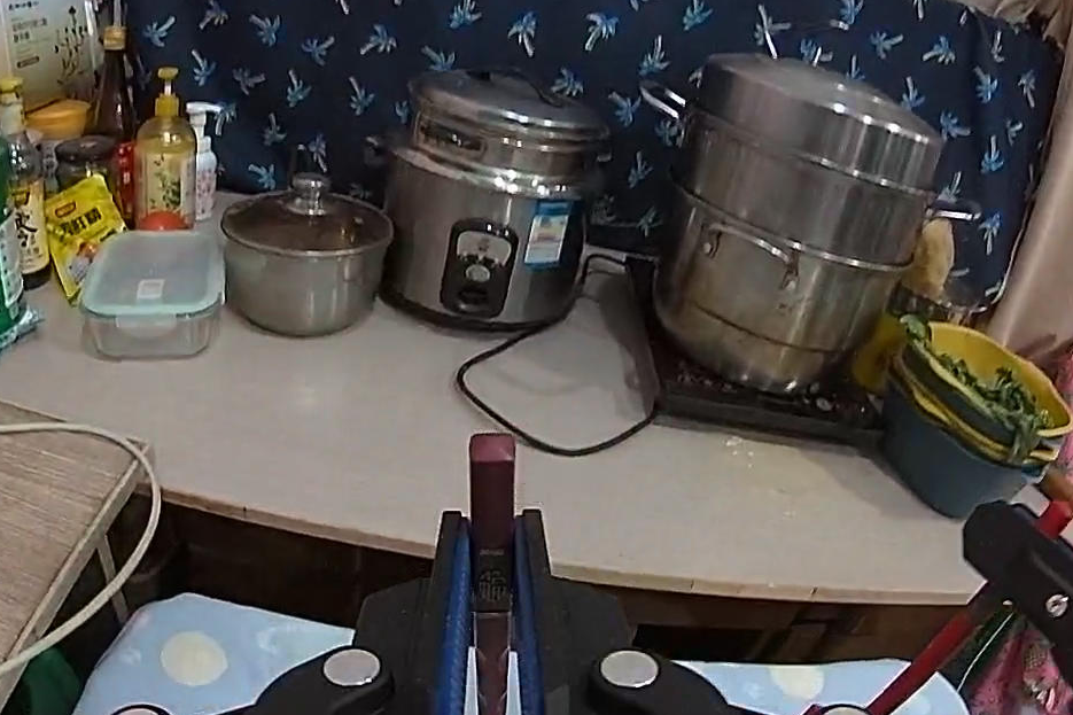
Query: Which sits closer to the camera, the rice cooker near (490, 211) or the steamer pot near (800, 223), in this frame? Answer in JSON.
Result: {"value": "steamer pot"}
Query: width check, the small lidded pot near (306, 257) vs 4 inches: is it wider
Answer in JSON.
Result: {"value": true}
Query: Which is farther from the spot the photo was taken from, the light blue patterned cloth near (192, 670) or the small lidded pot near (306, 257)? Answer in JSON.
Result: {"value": "small lidded pot"}
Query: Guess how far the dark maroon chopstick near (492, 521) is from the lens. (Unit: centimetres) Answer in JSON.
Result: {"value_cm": 11.1}
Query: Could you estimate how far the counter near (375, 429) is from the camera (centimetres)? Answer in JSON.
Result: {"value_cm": 62.6}
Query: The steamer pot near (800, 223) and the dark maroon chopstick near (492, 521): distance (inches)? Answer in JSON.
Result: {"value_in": 23.4}
